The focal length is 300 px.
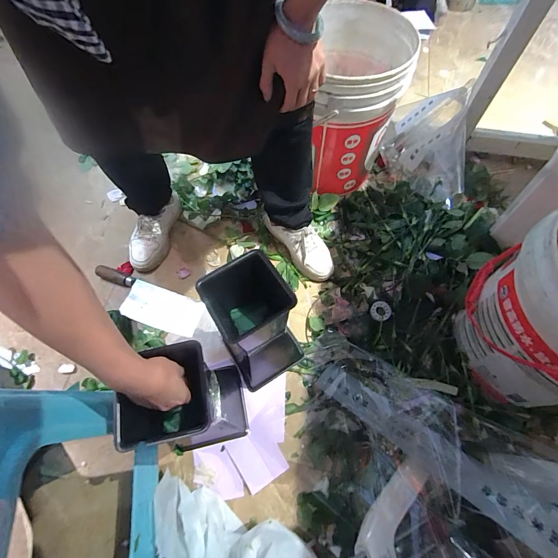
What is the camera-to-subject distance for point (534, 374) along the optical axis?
1.604 ft

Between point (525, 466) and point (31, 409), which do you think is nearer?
point (31, 409)

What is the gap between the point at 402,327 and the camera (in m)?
0.694

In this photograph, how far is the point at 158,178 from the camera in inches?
28.73

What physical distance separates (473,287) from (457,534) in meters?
0.407

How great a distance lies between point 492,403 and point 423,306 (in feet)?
0.753

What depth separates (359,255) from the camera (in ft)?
2.652

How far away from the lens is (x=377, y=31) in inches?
28.56

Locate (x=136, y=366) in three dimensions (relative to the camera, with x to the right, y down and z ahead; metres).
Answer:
(-0.165, 0.102, 0.353)

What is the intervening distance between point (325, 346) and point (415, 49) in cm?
65.2

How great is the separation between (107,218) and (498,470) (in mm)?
1031

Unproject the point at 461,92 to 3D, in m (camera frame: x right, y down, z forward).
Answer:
(0.465, -0.476, 0.777)

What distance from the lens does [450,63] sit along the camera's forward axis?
1.192 meters

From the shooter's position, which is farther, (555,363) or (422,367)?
(422,367)

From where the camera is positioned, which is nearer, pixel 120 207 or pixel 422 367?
pixel 422 367

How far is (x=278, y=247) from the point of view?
0.830 meters

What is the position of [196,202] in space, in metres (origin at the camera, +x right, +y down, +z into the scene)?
(-0.239, -0.224, 0.888)

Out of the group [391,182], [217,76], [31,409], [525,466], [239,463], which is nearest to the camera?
[31,409]

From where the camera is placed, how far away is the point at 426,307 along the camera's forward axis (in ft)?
2.307

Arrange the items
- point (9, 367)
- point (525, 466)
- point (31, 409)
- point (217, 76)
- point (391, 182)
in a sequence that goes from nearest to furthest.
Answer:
point (31, 409) → point (525, 466) → point (217, 76) → point (9, 367) → point (391, 182)

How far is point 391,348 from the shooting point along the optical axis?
68.2cm

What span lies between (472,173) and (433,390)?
694 millimetres
